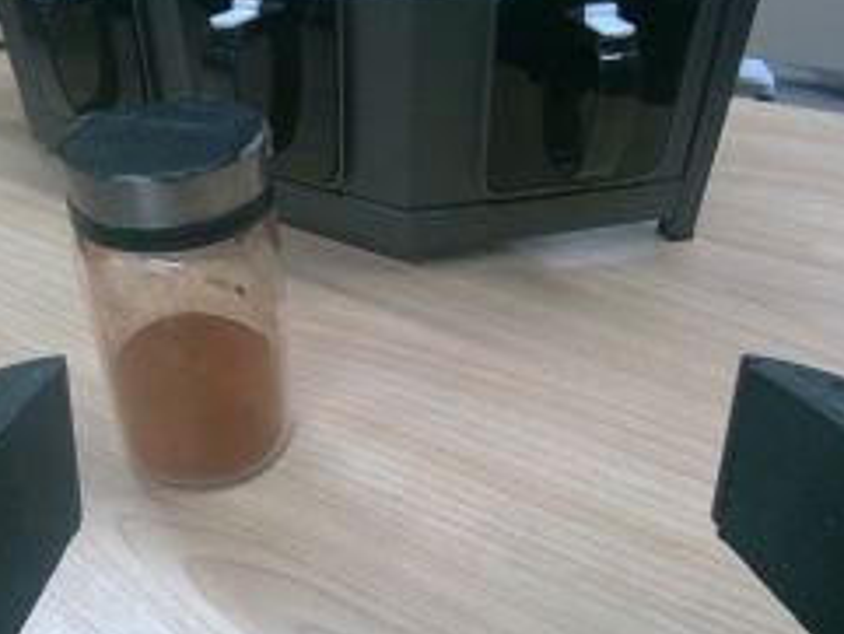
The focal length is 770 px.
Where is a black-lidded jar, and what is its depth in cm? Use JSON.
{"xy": [187, 295], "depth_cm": 23.5}
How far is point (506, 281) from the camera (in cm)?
39.0
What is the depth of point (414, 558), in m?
0.255
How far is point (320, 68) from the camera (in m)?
0.363
